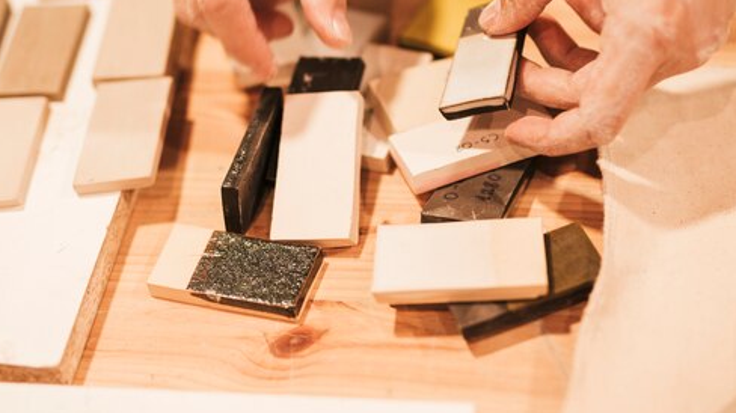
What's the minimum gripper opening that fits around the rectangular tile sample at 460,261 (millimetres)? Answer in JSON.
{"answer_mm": 33}
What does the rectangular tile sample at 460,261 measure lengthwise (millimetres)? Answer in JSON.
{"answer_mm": 72}
